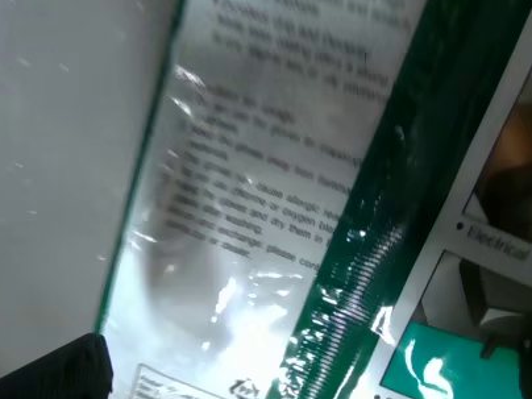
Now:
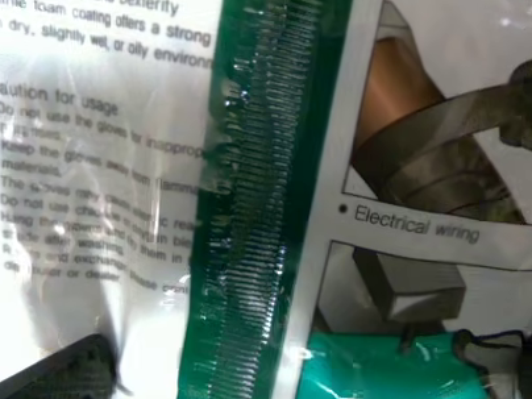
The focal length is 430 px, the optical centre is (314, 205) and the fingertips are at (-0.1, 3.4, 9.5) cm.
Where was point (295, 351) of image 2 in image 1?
[393, 334]
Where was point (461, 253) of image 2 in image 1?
out of view
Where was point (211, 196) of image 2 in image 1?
[358, 197]
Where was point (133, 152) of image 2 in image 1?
[301, 153]
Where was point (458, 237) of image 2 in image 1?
out of view
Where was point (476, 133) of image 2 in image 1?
out of view
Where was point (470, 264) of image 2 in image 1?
out of view
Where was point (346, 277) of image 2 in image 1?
[450, 282]
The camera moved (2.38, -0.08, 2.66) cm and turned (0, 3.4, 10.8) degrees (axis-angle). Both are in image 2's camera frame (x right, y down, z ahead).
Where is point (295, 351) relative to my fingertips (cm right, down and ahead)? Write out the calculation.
Same point in image 1: (393, 334)
Lens distortion: small
With the camera's turn undone = (393, 334) rotated by (0, -3.4, -10.8) degrees = (389, 318)
Parallax in x = 389 - 295 = 94 px
Pixels from centre = 389 - 314 = 75 px
Depth = (focal length * move right - pixels from centre * move ahead) / parallax = (430 * 2.38 - 75 * 2.66) / 94 = (1023.4 - 199.5) / 94 = 823.9 / 94 = 8.8 cm
Right of the camera = (x - centre x) * depth / focal length = (295 - 314) * 8.8 / 430 = -0.4 cm
Down from the camera = (y - centre y) * depth / focal length = (351 - 205) * 8.8 / 430 = 3.0 cm
From the fingertips = (right, down, depth) - fingertips = (-0.4, 3.0, 8.8) - (-0.1, 3.4, 9.5) = (-0.3, -0.4, -0.7) cm
Would closing now pinch that exact spot? yes
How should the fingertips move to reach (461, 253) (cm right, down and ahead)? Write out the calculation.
Same point in image 1: out of view, so can't triangulate
Depth by eye ≈ 8.2 cm
Right of the camera = (x - centre x) * depth / focal length = (461 - 314) * 8.2 / 430 = 2.8 cm
Down from the camera = (y - centre y) * depth / focal length = (253 - 205) * 8.2 / 430 = 0.9 cm
From the fingertips = (right, down, depth) - fingertips = (2.8, 0.9, 8.2) - (-0.1, 3.4, 9.5) = (2.9, -2.5, -1.3) cm
Would closing now pinch that exact spot? no
